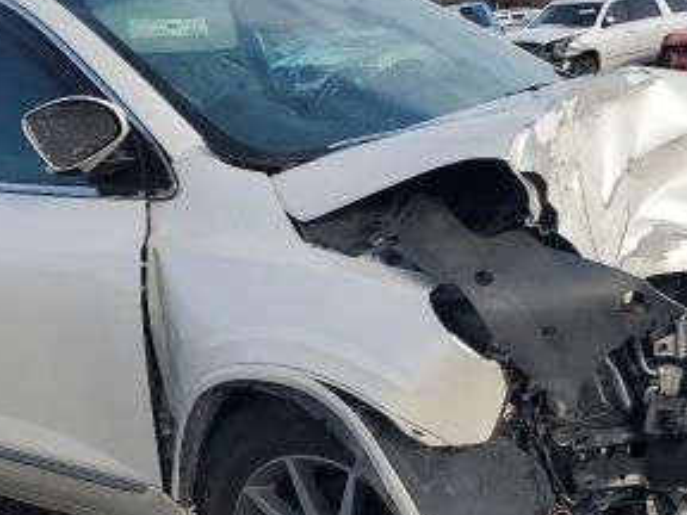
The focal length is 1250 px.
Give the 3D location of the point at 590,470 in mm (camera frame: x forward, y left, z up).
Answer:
(2663, -522, -453)

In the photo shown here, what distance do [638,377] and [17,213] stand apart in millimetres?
1611

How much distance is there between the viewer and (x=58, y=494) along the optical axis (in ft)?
10.9

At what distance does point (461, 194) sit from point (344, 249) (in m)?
0.28

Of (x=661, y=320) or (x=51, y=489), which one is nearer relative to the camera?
(x=661, y=320)

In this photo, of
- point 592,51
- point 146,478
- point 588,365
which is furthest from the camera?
point 592,51

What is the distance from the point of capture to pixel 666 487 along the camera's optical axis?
2705mm

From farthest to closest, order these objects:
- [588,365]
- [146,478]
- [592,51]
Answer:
[592,51]
[146,478]
[588,365]

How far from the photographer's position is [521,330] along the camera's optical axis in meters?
2.47

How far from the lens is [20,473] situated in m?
3.35

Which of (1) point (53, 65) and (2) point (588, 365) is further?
(1) point (53, 65)

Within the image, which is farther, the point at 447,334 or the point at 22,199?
the point at 22,199

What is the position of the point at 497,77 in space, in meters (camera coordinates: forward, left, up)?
(3.83, -0.46, 0.54)

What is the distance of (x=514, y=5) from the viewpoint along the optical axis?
2140 inches

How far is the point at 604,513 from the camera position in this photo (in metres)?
2.71

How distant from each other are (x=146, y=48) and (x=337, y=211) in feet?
2.78

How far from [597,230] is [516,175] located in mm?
218

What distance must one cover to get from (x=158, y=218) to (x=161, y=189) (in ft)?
0.24

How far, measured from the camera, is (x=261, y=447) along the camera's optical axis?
110 inches

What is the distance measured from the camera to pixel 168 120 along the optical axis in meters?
3.08

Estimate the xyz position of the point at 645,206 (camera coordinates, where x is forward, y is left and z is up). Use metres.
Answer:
(2.70, -0.64, 0.11)

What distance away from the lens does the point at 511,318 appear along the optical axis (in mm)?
2463

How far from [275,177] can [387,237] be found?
37 cm
